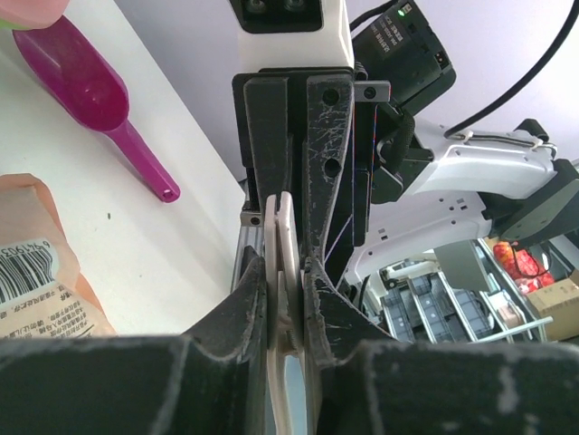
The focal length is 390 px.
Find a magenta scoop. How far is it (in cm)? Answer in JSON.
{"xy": [82, 82], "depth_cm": 36.3}
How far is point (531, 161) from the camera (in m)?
0.404
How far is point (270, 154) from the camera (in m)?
0.182
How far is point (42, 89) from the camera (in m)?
0.356
